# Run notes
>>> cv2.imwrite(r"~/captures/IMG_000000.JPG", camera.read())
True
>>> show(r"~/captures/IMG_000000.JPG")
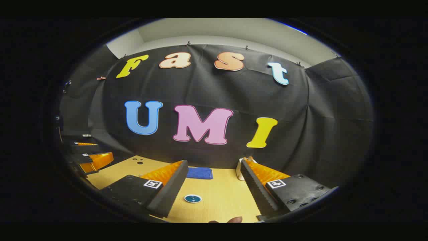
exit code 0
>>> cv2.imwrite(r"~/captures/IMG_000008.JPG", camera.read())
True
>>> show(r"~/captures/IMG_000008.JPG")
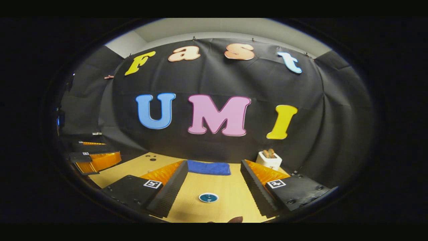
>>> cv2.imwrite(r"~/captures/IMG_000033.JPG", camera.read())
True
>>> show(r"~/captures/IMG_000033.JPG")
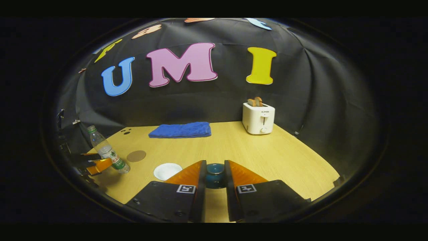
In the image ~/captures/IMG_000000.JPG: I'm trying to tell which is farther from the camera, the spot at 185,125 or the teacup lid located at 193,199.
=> the spot at 185,125
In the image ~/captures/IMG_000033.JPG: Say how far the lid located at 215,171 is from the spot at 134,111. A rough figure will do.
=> approx. 72 cm
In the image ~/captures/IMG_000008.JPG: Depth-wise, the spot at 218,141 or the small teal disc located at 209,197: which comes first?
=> the small teal disc located at 209,197
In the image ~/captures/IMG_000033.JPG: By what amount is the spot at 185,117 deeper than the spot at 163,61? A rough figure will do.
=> approx. 24 cm
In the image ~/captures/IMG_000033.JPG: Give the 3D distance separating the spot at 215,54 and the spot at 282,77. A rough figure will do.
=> approx. 39 cm
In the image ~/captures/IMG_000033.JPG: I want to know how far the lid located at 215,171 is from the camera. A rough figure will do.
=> approx. 12 cm
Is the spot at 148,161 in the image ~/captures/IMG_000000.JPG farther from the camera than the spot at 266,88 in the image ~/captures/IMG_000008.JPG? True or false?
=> true
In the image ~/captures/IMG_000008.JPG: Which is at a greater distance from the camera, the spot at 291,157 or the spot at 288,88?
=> the spot at 291,157
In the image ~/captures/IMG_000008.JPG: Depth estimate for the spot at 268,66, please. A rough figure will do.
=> approx. 46 cm
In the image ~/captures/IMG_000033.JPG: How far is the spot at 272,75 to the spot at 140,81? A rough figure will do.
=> approx. 75 cm
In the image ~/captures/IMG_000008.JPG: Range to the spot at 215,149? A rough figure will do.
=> approx. 65 cm
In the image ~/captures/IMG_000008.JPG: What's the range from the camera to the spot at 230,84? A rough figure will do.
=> approx. 54 cm
